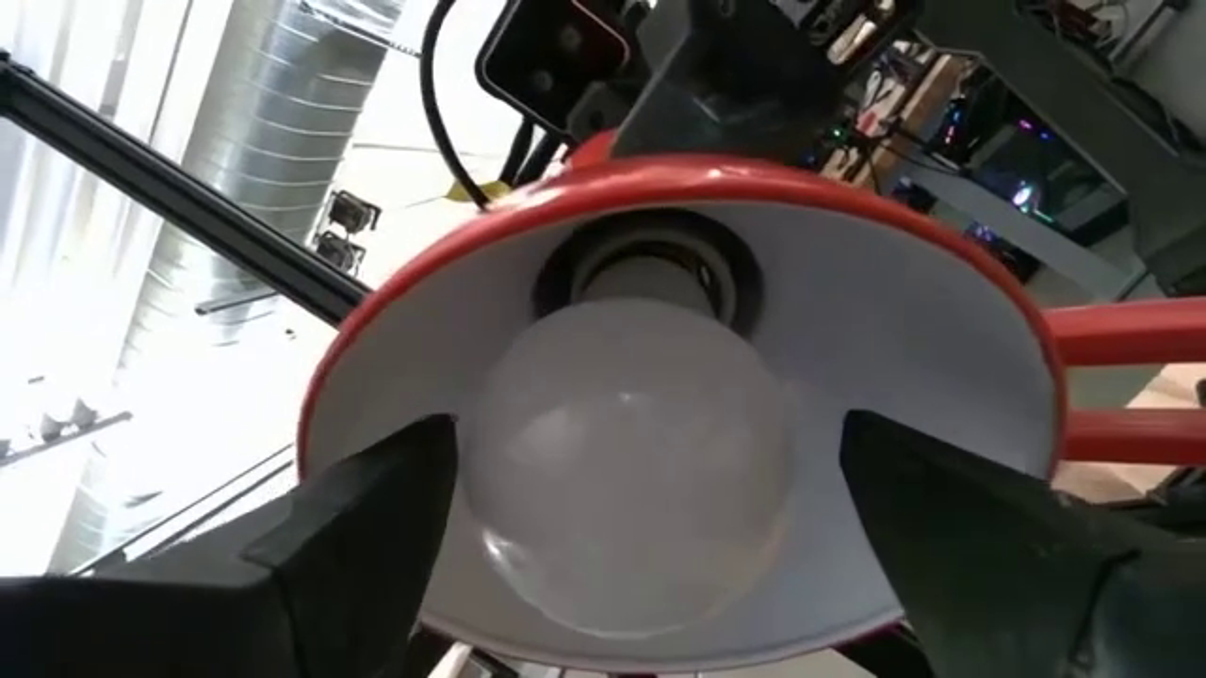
Can I get the width of the lightbulb near <632, 462>? Measure in m.
About 0.053 m.
Find the distance between the lightbulb near <632, 462> and the camera. Measure in m.
About 0.092 m.
